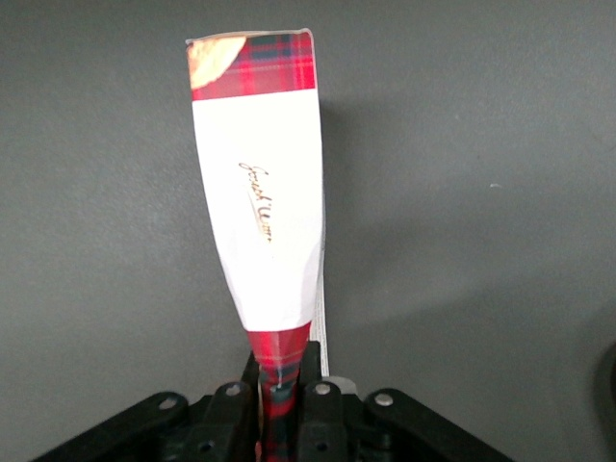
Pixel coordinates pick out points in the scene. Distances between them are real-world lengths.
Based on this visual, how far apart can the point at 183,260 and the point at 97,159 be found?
0.070 meters

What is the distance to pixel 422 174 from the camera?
0.198m

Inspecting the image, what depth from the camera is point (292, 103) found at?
0.362 feet

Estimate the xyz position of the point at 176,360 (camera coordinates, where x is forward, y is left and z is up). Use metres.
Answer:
(0.206, 0.074, -0.069)

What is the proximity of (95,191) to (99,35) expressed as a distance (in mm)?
80

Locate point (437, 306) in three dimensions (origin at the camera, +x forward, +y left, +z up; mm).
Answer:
(204, -69, -39)

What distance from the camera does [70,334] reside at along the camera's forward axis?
0.674ft

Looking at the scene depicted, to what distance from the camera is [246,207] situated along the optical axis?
113mm

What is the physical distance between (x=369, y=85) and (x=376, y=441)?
0.164 meters

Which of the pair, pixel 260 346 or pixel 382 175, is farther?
pixel 382 175

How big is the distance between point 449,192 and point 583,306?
98 mm

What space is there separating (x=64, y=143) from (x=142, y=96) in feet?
0.161

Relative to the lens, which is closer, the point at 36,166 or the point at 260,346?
the point at 260,346

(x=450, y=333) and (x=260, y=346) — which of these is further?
(x=450, y=333)

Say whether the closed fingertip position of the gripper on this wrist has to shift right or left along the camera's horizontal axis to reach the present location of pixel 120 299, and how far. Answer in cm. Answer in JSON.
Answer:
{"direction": "left", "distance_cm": 9.2}

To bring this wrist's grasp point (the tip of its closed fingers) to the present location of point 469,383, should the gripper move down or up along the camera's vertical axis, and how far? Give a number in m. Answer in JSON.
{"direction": "down", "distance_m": 0.030}

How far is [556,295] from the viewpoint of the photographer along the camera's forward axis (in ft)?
0.664

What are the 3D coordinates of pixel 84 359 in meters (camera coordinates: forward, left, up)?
(0.206, 0.126, -0.069)

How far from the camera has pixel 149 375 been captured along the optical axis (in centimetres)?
20.7

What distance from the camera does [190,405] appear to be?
0.118 meters

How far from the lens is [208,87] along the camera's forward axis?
109 mm

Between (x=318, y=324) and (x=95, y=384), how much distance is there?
129mm

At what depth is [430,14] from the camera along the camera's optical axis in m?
0.191

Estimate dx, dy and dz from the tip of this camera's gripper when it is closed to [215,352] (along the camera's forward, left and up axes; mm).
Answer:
(42, 41, -12)

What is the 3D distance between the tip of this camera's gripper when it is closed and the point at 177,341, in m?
0.074
